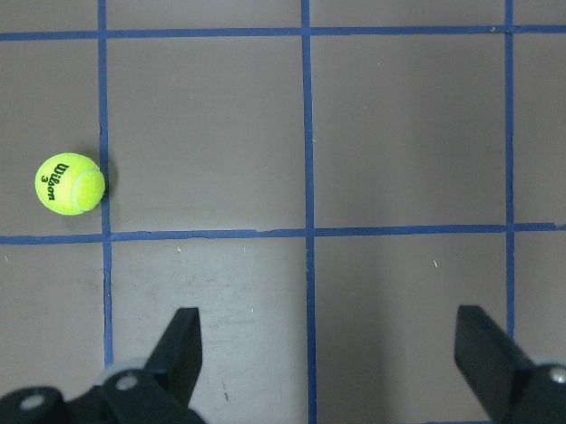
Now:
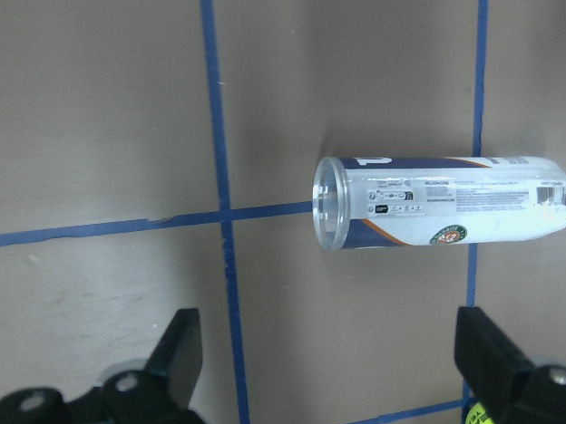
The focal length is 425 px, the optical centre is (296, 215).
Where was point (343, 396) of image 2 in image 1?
[394, 395]
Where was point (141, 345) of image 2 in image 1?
[241, 324]
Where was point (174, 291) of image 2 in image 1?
[269, 285]
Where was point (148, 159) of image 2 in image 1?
[261, 189]
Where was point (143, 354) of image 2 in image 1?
[242, 332]
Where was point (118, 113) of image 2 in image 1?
[245, 157]
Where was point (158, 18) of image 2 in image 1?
[277, 99]
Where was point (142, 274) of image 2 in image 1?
[248, 270]
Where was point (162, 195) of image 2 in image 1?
[267, 214]
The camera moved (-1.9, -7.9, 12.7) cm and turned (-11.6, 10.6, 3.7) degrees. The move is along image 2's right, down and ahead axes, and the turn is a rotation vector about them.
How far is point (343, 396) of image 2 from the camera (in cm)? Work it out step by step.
In image 1: (394, 395)
Lens distortion: small
Without the rotation = (394, 395) rotated by (11.6, -10.6, -3.7) degrees = (318, 293)
Disparity in y = 293 - 396 = -103 px
Pixels from centre = 293 - 215 = 78 px
Depth = (focal length * move down - pixels from centre * move ahead) / disparity = (425 * (-7.9) - 78 * 12.7) / (-103) = (-3357.5 - 990.6) / (-103) = -4348.1 / (-103) = 42.2 cm
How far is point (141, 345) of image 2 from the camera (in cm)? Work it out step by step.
In image 1: (241, 324)
Lens distortion: small
Without the rotation = (241, 324) rotated by (11.6, -10.6, -3.7) degrees = (166, 244)
Disparity in y = 244 - 345 = -101 px
Pixels from centre = 244 - 215 = 29 px
Depth = (focal length * move down - pixels from centre * move ahead) / disparity = (425 * (-7.9) - 29 * 12.7) / (-101) = (-3357.5 - 368.3) / (-101) = -3725.8 / (-101) = 36.9 cm
